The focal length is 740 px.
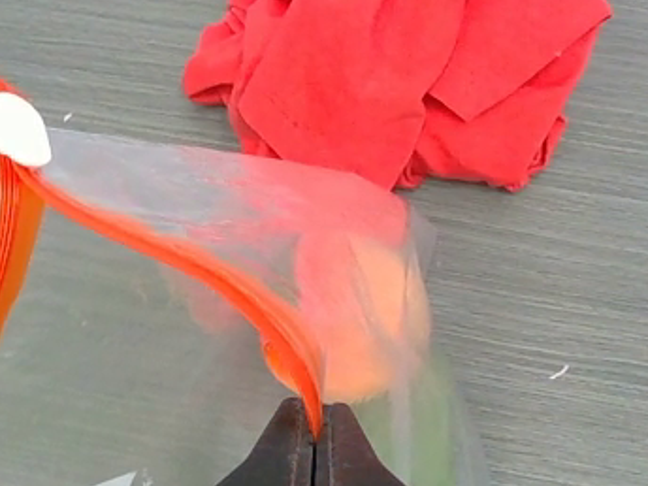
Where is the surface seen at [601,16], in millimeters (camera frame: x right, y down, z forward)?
(133, -107, 365)

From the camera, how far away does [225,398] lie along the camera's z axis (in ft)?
1.234

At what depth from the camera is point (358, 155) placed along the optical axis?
39.0 cm

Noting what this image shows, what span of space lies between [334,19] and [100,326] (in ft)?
0.643

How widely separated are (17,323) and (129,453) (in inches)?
3.76

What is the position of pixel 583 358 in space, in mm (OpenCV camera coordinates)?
(135, 61, 381)

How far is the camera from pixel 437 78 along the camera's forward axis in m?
0.374

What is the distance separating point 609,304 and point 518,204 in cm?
7.4

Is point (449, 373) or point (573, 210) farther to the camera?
point (573, 210)

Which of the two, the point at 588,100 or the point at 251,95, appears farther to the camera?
the point at 588,100

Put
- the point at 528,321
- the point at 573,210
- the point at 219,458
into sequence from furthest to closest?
the point at 573,210
the point at 528,321
the point at 219,458

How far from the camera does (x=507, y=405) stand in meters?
0.372

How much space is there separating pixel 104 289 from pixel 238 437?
11.0 cm

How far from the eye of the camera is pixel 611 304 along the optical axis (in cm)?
39.4

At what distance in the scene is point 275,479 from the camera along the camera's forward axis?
98 mm

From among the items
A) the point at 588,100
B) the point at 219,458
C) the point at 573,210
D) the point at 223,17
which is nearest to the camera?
the point at 219,458

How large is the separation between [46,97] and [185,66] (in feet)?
0.309

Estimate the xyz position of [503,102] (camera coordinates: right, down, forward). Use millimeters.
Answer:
(91, -70, 382)

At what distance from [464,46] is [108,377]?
0.246 meters

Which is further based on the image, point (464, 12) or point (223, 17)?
point (223, 17)

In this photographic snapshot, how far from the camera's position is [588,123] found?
0.441 m

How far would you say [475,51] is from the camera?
0.374 metres

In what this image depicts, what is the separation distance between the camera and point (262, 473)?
10.0cm
